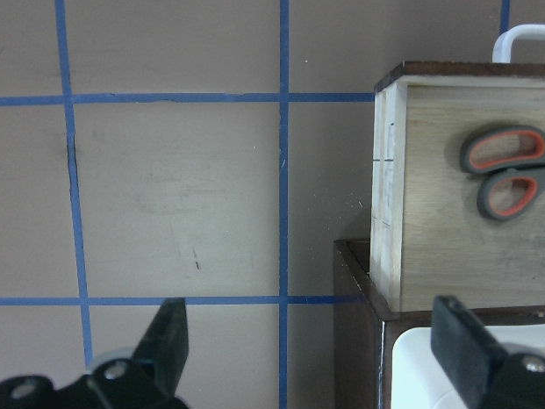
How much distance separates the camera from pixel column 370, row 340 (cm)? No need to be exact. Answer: 30 centimeters, roughly.
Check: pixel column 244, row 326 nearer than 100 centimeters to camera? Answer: yes
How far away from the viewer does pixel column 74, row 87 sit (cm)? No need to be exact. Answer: The depth is 45 centimeters.
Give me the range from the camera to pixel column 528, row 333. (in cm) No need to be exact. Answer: It's roughly 27 centimeters from the lens.
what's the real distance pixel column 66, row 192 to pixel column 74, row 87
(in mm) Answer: Straight line: 117 millimeters.
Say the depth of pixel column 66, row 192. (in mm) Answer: Depth: 469 millimeters.
